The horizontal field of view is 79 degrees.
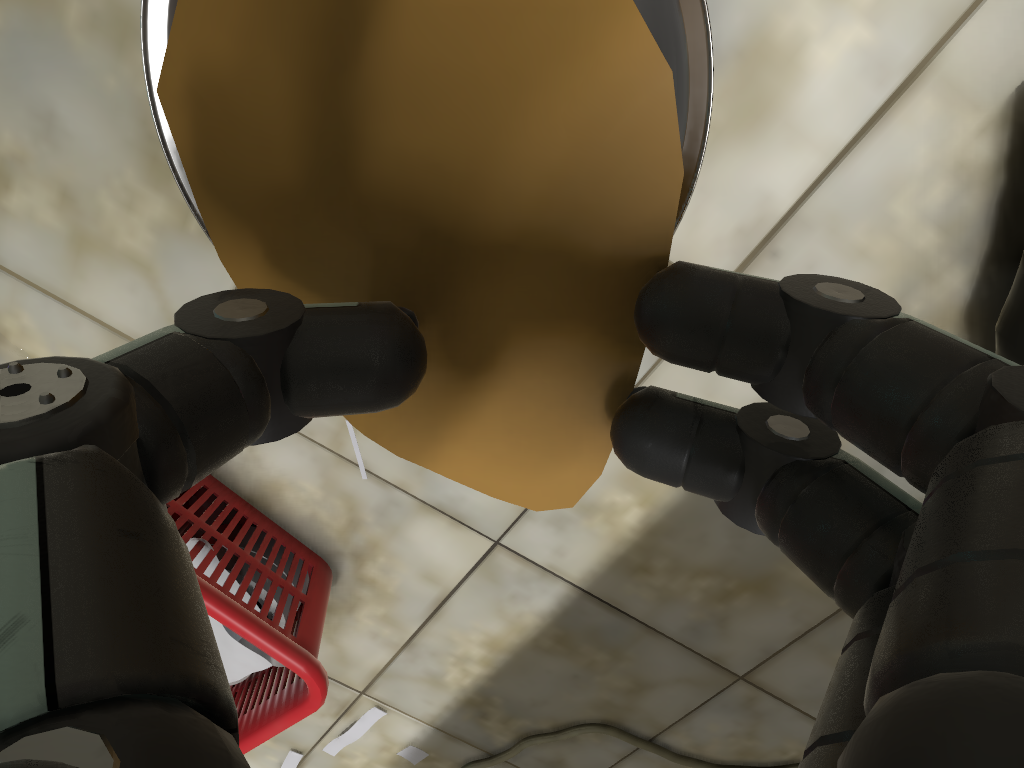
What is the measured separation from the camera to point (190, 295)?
0.325 m

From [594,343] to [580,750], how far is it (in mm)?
454

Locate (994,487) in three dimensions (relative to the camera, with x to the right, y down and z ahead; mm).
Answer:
(53, 11, 68)

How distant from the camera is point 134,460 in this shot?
9.3 cm

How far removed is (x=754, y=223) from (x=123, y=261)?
31.3cm

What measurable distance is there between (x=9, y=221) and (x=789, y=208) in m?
0.381

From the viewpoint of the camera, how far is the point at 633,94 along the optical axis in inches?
4.60

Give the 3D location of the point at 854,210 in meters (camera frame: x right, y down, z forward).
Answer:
(0.149, -0.076, 0.269)

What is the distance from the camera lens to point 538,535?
38.1 cm

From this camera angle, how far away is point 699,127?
0.189 meters

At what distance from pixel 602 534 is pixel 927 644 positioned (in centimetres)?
33.0

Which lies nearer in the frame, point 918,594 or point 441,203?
point 918,594

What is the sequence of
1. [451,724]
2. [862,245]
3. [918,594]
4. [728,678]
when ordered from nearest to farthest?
[918,594] < [862,245] < [728,678] < [451,724]

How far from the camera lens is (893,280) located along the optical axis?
282 millimetres

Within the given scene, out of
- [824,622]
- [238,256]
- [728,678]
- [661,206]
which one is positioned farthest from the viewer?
[728,678]

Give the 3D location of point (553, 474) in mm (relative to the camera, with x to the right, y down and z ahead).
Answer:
(11, 24, 167)

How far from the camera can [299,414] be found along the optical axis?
4.95 inches

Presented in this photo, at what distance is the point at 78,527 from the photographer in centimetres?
6.8

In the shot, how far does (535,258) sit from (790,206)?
7.28 inches

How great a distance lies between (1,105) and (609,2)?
31.5cm

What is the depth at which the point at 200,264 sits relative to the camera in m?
0.316

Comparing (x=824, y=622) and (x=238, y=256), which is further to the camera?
(x=824, y=622)
